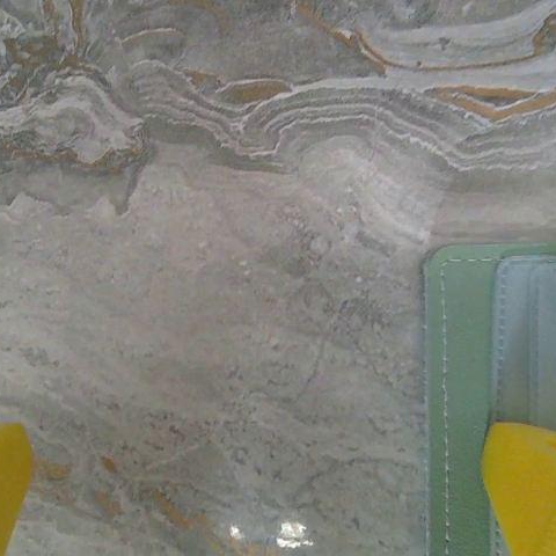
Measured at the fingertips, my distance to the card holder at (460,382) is 46mm.
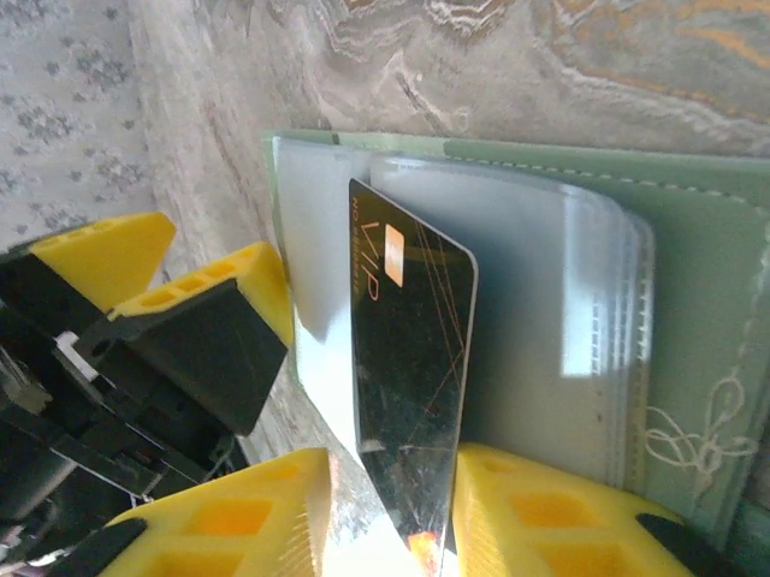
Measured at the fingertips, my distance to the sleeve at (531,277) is 47mm.
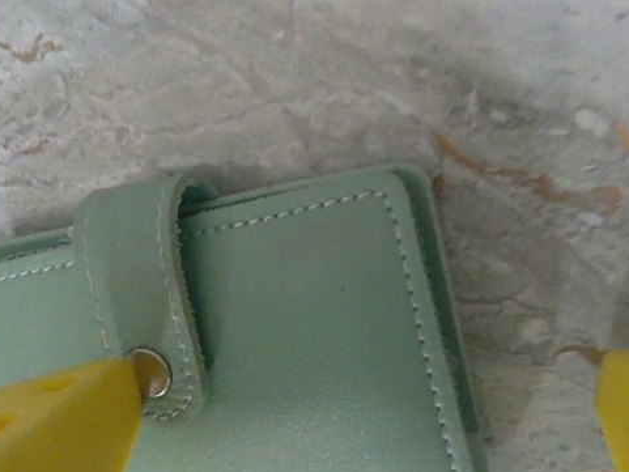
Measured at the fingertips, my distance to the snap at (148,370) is 43mm.
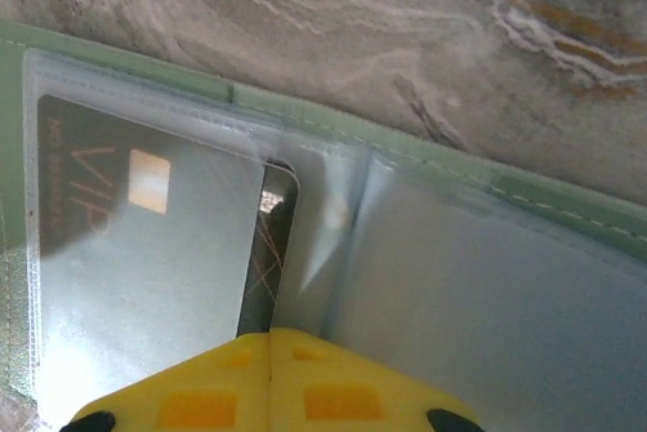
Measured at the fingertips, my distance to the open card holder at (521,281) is 45mm.
